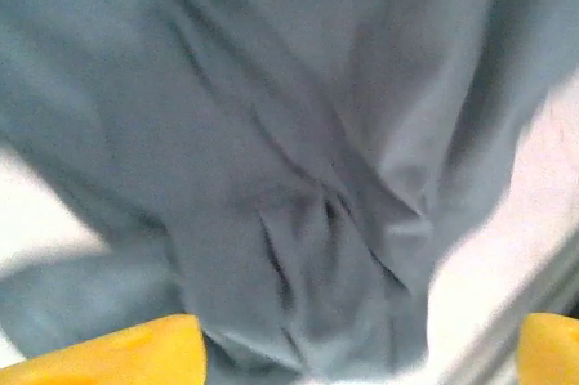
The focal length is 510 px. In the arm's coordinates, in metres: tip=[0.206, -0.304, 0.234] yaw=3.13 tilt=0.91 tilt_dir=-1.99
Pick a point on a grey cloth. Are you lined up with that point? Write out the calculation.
Grey cloth: at (272, 59)
Spot straight below the gripper: (185, 343)
Offset right in the image ≈ 0.037 m
Offset up in the image ≈ 0.180 m
Image right, in the arm's axes = (cos(yaw), sin(yaw)) = (cos(3.13), sin(3.13)) = (-1.000, 0.012)
Image up, in the arm's axes = (-sin(yaw), cos(yaw)) = (-0.012, -1.000)
Move = offset right × image right + offset up × image up = 0.037 × (-1.000, 0.012) + 0.180 × (-0.012, -1.000) = (-0.039, -0.180) m
Target = tip + move = (0.206, -0.304) + (-0.039, -0.180) = (0.167, -0.484) m
Length of the move = √((-0.039)² + (-0.180)²) = 0.184 m
Lined up (within 0.02 m)? 0.184 ≥ 0.02, so no
